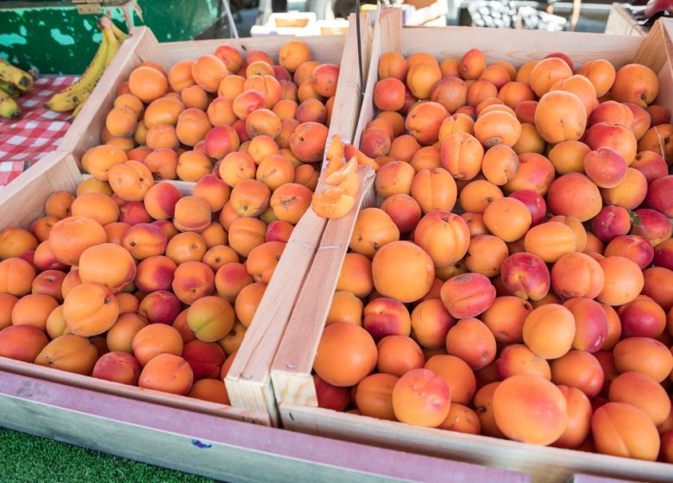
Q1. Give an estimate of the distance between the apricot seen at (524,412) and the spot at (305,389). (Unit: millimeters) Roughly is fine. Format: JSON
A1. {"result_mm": 142}

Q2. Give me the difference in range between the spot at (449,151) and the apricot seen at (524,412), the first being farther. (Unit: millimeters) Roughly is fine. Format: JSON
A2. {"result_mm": 173}

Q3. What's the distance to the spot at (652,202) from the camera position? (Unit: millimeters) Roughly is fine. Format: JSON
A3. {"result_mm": 557}

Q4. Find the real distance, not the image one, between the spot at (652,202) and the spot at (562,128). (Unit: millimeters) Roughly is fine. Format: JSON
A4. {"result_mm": 106}

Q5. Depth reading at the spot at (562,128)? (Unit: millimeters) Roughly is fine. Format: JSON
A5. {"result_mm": 569}

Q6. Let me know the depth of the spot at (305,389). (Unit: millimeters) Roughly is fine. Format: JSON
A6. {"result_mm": 405}

